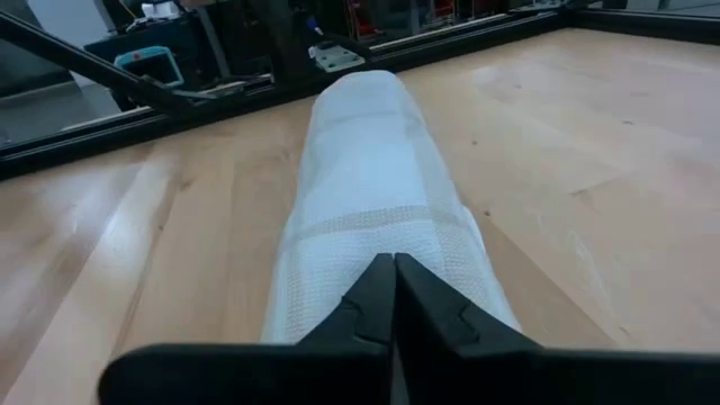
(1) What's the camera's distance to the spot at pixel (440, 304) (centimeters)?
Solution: 7.2 cm from the camera.
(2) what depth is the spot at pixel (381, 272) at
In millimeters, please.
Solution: The camera is 89 mm from the spot at pixel (381, 272).
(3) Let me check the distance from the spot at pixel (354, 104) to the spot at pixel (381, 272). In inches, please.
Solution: ~6.5 in
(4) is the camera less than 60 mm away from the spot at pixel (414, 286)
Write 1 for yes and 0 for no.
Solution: 0
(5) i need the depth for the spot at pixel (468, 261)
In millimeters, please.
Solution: Its depth is about 116 mm.
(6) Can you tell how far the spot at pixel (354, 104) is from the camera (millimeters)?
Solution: 233 mm, roughly.
